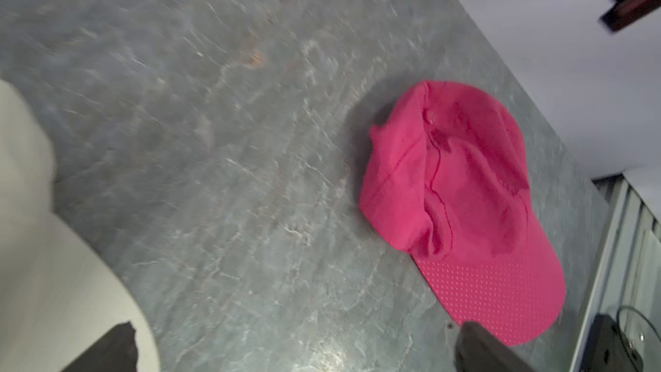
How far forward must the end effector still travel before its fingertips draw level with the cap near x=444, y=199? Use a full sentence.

The fingertips would draw level with the cap near x=444, y=199 after a forward move of 177 mm.

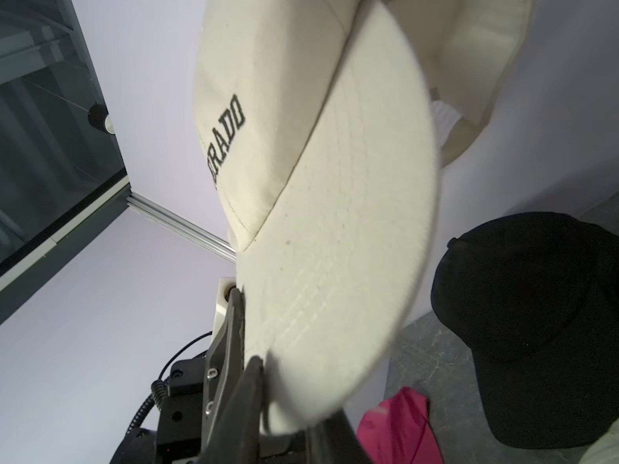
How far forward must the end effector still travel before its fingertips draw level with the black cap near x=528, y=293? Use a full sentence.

The fingertips would draw level with the black cap near x=528, y=293 after a forward move of 156 mm.

